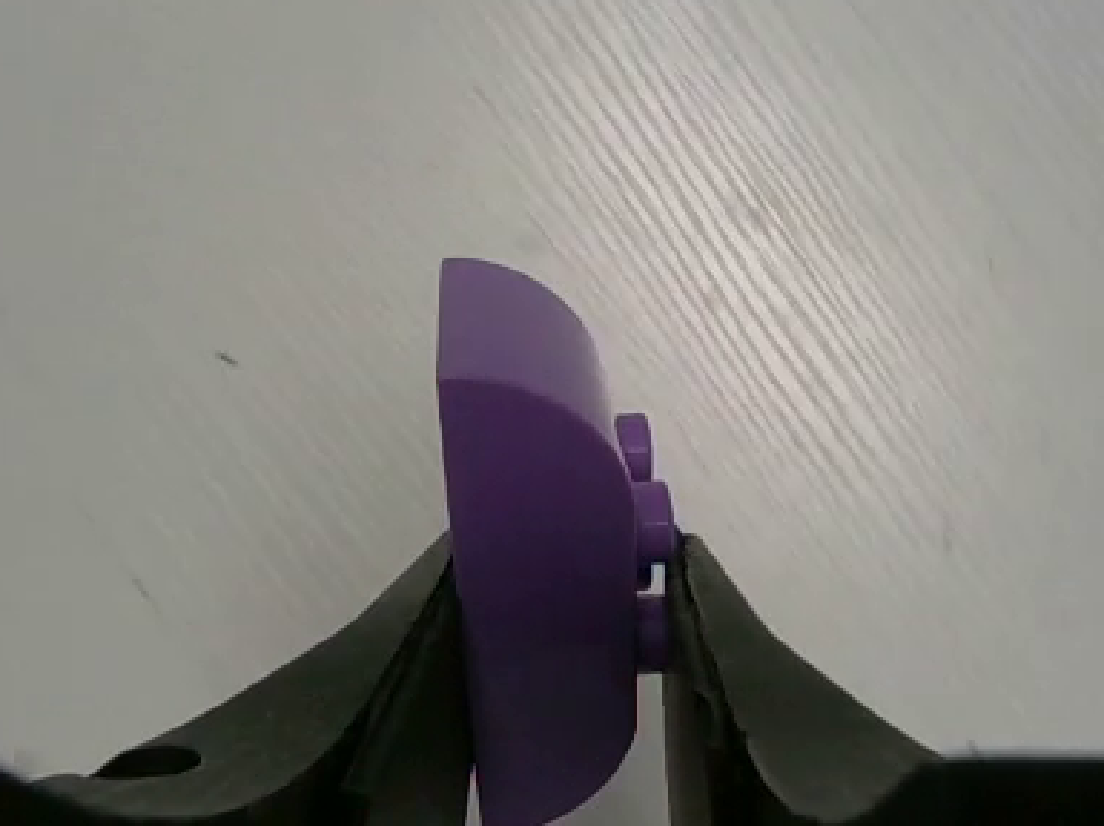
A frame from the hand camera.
So how far away from us is the purple lego seen at 560,511 in this picture?
=> Its depth is about 4.5 inches.
Measure the purple lego seen at 560,511 for me, longest side.
=> My estimate is 2.4 inches.
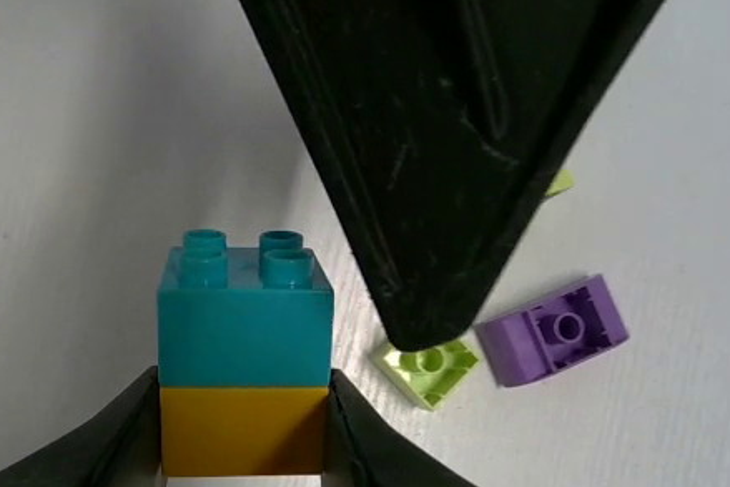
So how far away from us is the cyan lego seen at 243,311 in this picture?
=> Its depth is about 4.5 inches.
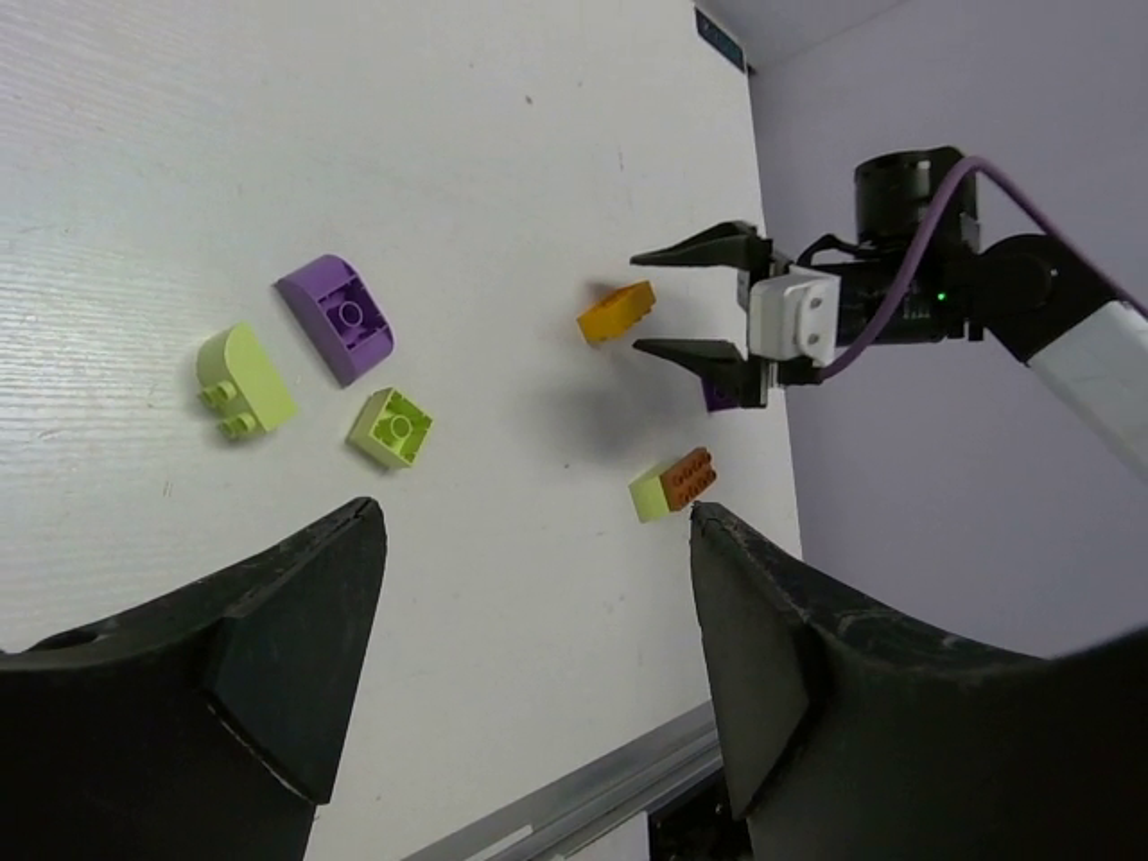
So how far away from us is the purple lego seen at 332,305 in this picture?
=> Its depth is about 14.4 inches.
